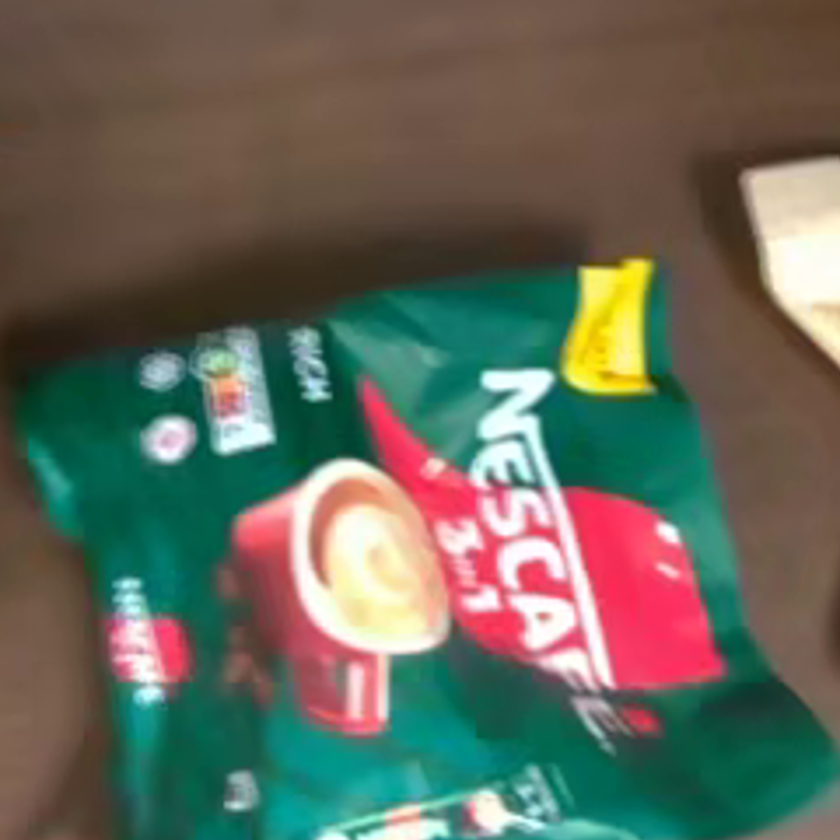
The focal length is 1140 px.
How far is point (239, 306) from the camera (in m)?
0.451
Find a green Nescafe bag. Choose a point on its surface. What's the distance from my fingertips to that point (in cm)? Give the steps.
Where the fingertips would meet: at (463, 718), depth ≈ 9.5 cm
Green Nescafe bag: at (456, 708), depth ≈ 31.0 cm
Ahead = object depth - fingertip depth = 31.0 - 9.5 = 21.5 cm
Right of the fingertips ≈ -0.2 cm
Down from the fingertips ≈ 7.6 cm
Straight-line distance = √(ahead² + right² + down²) = √(21.5² + (-0.2)² + 7.6²) = 22.8 cm
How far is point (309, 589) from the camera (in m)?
0.315
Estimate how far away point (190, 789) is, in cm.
31.8
